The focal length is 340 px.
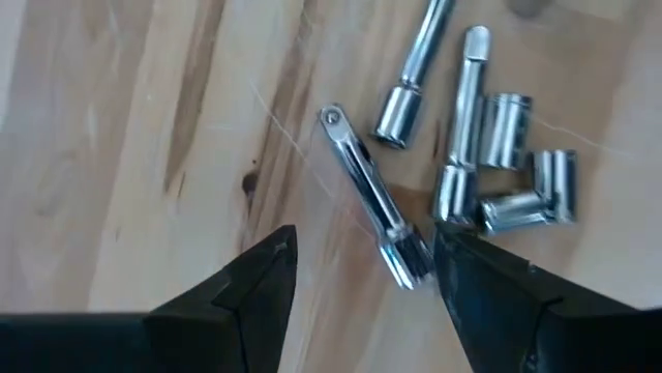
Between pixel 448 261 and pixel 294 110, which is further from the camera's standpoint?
pixel 294 110

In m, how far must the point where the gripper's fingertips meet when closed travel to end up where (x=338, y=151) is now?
0.035

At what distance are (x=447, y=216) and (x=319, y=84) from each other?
68mm

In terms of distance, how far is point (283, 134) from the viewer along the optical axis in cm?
12.9

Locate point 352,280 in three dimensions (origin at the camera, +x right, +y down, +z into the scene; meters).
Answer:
(0.009, 0.038, 0.133)

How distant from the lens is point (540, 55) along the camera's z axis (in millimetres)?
131

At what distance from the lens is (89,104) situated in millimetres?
125

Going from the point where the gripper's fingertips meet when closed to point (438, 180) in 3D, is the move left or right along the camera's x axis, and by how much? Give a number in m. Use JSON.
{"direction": "right", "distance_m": 0.029}

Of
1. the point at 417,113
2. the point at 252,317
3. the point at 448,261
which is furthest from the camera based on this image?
the point at 417,113

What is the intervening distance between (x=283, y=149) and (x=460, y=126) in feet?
0.215

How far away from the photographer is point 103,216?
0.128 meters

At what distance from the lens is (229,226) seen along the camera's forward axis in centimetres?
13.0

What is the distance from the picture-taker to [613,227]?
13.6 centimetres

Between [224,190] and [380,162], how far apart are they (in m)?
0.061

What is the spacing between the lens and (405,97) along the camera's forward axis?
118 millimetres

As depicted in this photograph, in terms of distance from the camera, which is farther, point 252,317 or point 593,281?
point 593,281

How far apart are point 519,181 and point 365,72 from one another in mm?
74

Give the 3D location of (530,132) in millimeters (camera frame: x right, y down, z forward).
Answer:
(80, -21, 133)

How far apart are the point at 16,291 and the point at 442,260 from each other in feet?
0.516

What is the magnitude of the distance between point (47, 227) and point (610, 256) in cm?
22.4

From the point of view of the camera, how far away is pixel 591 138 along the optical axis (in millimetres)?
134

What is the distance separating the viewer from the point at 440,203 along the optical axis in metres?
0.120

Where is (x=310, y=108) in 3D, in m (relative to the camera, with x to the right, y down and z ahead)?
(-0.007, -0.029, 0.129)

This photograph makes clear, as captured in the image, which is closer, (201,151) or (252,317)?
(252,317)

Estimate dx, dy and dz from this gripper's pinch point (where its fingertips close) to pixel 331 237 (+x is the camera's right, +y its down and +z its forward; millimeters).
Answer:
(-10, 2, 23)

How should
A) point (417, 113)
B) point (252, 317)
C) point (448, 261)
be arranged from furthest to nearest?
point (417, 113), point (448, 261), point (252, 317)

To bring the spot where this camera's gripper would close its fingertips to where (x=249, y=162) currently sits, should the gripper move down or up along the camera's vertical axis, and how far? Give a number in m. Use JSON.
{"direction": "up", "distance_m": 0.027}
